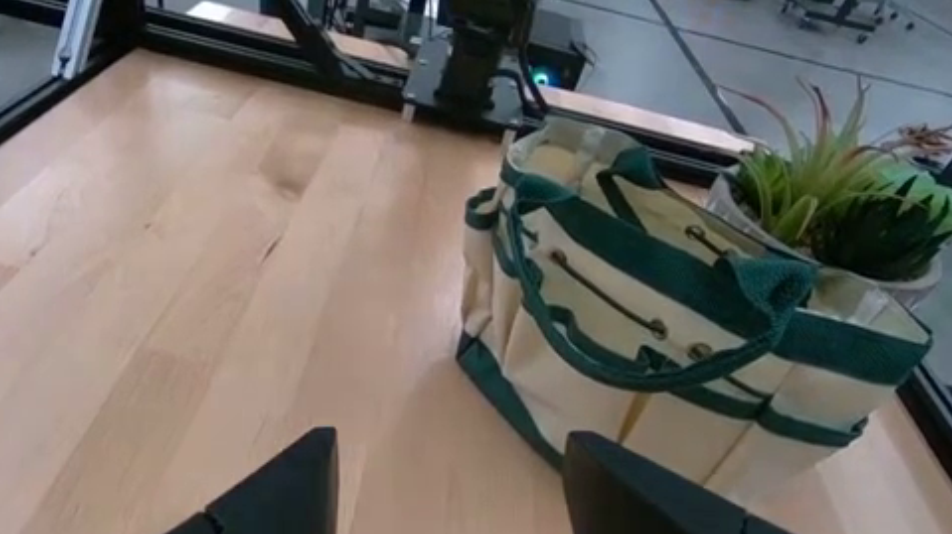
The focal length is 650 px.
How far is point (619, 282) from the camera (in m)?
0.280
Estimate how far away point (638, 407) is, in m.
0.295
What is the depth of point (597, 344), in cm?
29.7
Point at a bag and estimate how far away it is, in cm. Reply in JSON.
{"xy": [660, 336], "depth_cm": 27.4}
